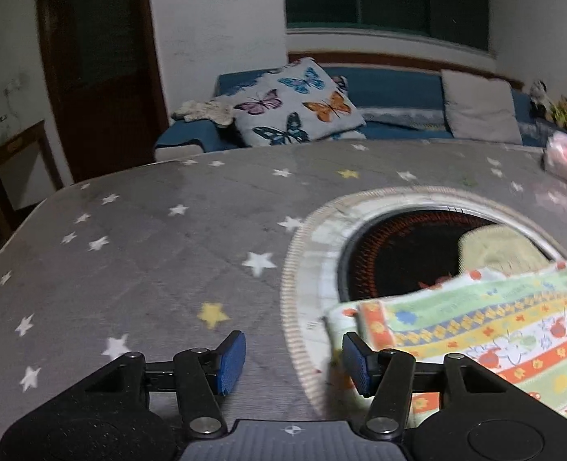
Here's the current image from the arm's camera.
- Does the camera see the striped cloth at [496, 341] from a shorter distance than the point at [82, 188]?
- yep
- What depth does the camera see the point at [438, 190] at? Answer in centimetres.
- 33.2 cm
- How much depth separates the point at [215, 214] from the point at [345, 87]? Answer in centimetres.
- 124.2 cm
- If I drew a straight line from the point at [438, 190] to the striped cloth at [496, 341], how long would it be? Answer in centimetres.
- 22.7 cm
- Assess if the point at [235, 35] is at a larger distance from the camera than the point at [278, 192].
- yep
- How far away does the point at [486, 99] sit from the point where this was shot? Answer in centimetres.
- 150.4 cm
